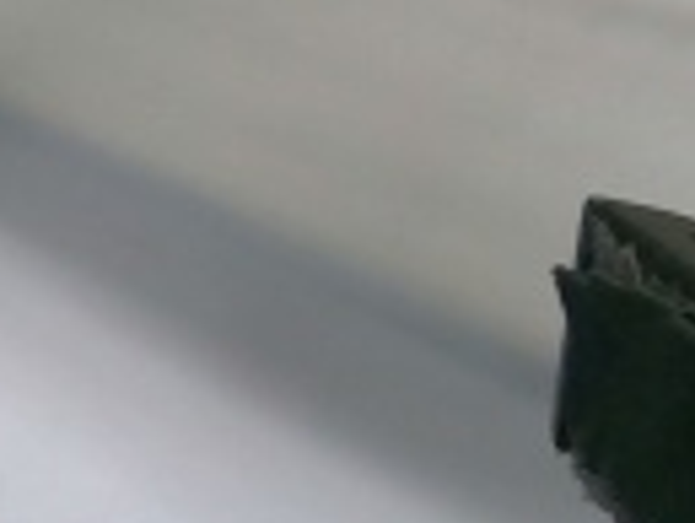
distance camera the surface at (616, 407)
Approx. 0.099 m.
Report the depth value at the surface at (288, 159).
Approx. 0.371 m.
Where along the depth axis is the surface at (212, 434), counting from the camera?
Approx. 0.328 m.
Depth estimate for the surface at (169, 256), please.
Approx. 0.368 m.
How far away from the viewer does the surface at (180, 18) sit?
Approx. 0.418 m.
Depth reading at the surface at (191, 121)?
Approx. 0.386 m.
At what distance from the camera does the surface at (444, 159) appear?
Approx. 0.364 m.
What's the spatial distance between the surface at (616, 407) and the surface at (191, 121)?
Approx. 0.301 m.
